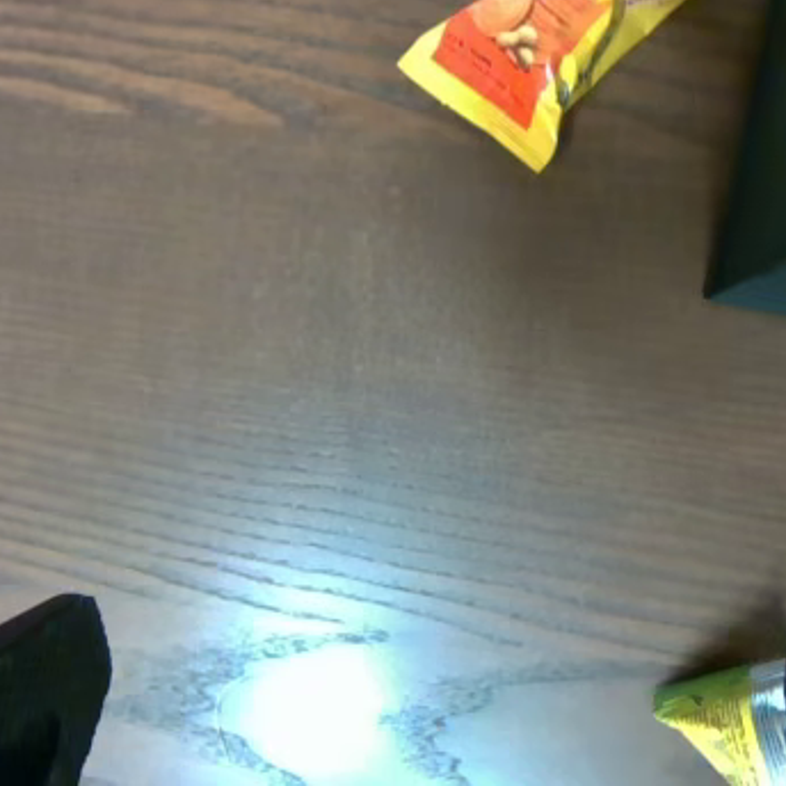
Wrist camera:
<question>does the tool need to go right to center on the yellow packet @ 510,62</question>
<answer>yes</answer>
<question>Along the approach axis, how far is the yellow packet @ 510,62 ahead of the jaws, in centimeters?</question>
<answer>19.9 centimeters</answer>
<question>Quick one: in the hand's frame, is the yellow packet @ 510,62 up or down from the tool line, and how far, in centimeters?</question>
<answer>5.7 centimeters up</answer>
